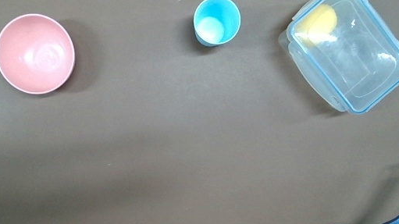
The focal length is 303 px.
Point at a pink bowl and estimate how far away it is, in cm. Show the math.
Pixel: (36, 53)
Endpoints: (35, 14), (35, 94)
Span in the image = 94 − 14 = 80 px
True span ≈ 13.7 cm
Depth = focal length × true span / span in the image = 303 × 13.7 / 80 = 51.9 cm
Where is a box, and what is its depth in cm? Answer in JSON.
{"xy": [348, 46], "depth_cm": 53.0}
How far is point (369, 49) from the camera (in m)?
0.526
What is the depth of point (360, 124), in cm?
58.9
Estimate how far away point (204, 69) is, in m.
0.572
